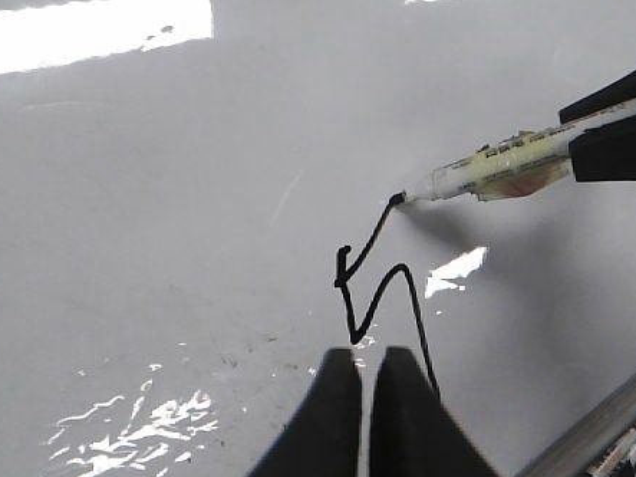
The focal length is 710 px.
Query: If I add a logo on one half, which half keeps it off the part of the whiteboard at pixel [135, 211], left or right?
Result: right
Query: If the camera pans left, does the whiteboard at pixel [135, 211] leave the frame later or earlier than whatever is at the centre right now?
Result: later
